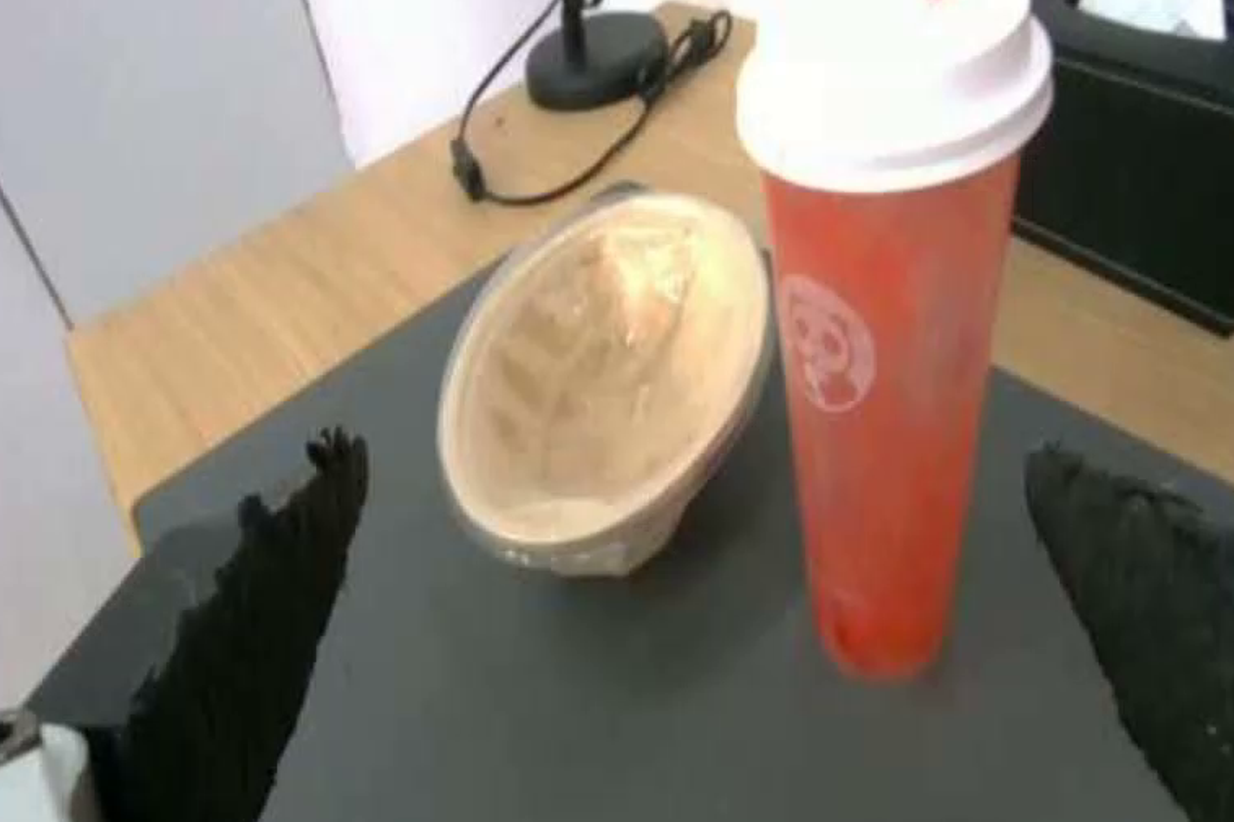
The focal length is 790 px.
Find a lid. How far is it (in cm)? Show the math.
Pixel: (859, 101)
Endpoints: (737, 118), (1050, 59)
Span in pixels = √((1050 − 737)² + (118 − 59)²) = 319 px
Real span ≈ 8.4 cm
Distance from the camera = focal length × real span ÷ span in pixels = 790 × 8.4 ÷ 319 = 20.8 cm
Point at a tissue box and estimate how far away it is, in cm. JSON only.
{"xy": [1192, 167], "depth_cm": 40.2}
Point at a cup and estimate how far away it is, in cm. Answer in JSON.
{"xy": [887, 142], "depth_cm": 20.4}
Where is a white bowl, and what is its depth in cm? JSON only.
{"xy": [605, 374], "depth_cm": 44.8}
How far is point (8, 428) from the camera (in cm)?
100.8
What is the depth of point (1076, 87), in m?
0.438
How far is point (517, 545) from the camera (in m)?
0.312
